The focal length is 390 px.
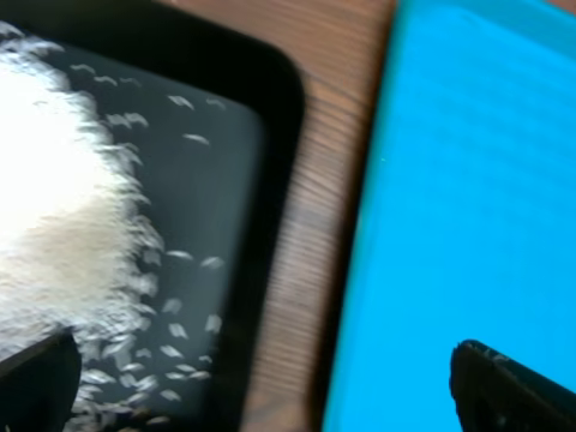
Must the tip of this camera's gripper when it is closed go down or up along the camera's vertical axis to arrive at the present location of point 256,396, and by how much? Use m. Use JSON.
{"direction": "down", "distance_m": 0.050}

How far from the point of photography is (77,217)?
0.162 meters

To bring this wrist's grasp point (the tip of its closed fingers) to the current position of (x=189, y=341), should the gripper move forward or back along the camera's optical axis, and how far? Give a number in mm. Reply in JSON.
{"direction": "forward", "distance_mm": 76}

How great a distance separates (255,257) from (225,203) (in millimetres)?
30

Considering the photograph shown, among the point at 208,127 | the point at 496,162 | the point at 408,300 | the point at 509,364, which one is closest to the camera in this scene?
the point at 509,364

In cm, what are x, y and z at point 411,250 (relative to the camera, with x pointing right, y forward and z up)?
(6.6, 21.3, -1.8)

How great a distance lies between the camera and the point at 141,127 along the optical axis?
0.176 metres

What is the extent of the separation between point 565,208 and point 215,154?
21.9cm

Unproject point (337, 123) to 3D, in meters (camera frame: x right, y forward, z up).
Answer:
(0.026, 0.211, 0.050)

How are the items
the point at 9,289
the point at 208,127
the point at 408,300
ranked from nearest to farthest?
the point at 9,289, the point at 208,127, the point at 408,300

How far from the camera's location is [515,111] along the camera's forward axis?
248mm

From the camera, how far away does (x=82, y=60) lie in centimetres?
17.2

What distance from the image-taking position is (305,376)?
189mm

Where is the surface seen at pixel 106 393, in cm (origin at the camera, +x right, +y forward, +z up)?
(-7.6, 15.8, -7.4)

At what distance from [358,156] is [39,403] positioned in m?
0.177

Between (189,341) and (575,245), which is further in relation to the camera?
(575,245)

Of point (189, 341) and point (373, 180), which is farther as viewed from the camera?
point (373, 180)

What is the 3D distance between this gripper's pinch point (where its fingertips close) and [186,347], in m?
0.089

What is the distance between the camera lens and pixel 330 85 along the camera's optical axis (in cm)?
21.3

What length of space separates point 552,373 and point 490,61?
19.0 centimetres

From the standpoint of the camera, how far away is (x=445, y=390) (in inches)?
8.20

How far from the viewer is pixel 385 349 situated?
20.1 cm

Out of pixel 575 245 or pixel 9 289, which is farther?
pixel 575 245

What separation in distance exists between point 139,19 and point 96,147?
0.187 feet

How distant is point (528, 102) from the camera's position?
0.252 meters

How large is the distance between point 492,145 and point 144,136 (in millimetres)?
199

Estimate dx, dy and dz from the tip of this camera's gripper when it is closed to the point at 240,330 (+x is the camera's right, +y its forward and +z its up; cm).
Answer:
(-1.6, 7.8, -1.7)
